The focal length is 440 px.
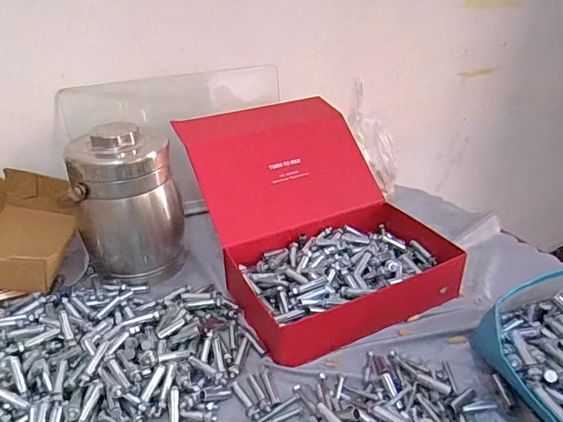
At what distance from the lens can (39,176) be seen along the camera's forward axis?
730mm

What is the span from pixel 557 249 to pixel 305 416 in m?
1.83

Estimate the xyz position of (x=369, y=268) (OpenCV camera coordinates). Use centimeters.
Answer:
(12.3, 8.1, 62.2)

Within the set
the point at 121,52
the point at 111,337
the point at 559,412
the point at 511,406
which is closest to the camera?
the point at 559,412

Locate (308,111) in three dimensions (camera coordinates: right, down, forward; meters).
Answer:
(0.050, -0.187, 0.825)

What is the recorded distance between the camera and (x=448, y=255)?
2.145 feet

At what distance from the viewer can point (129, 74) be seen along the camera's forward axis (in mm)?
748

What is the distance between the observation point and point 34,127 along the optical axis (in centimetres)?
71.6

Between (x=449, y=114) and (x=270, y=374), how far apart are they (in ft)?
3.06

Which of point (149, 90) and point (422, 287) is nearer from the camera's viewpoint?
point (422, 287)

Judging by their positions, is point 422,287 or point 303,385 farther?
point 422,287

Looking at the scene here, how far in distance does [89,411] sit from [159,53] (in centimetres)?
57.3

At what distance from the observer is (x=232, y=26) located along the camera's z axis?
79.1 cm

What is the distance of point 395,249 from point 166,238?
363 millimetres

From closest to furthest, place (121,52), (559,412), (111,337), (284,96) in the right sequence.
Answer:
(559,412) → (111,337) → (121,52) → (284,96)

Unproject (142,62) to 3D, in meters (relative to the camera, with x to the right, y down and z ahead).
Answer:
(-0.242, -0.260, 0.750)

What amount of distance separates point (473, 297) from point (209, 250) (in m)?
0.43

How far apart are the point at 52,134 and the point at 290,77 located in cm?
44.7

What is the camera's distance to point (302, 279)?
60.1 centimetres

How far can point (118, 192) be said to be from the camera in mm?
617

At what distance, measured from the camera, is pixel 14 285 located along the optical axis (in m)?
0.61

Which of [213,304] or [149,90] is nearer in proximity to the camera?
[213,304]

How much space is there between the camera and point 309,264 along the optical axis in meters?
0.64
